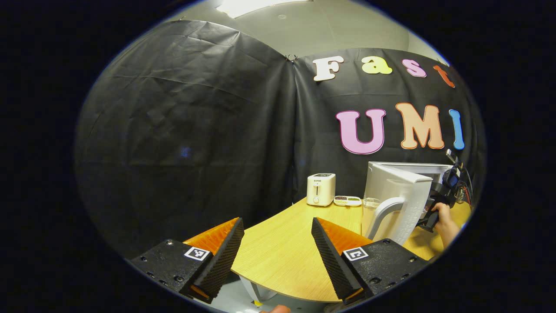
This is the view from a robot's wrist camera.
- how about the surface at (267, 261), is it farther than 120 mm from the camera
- Yes.
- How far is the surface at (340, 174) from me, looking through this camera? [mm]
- 764 mm.
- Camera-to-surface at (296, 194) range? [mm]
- 913 mm.
